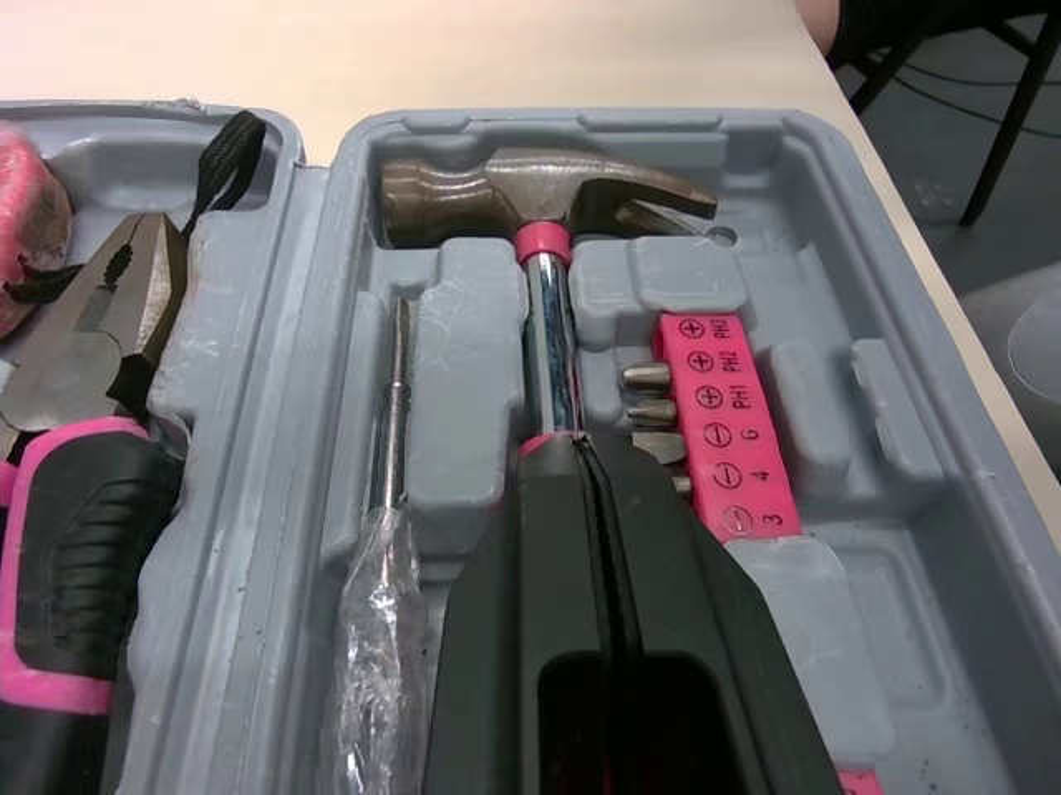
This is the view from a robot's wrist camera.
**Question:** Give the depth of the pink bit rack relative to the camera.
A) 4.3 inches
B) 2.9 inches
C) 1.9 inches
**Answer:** A

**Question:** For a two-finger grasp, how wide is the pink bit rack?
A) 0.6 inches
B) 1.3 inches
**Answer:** A

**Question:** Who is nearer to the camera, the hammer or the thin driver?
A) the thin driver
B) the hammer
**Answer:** A

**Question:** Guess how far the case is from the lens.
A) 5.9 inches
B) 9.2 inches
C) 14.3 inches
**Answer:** A

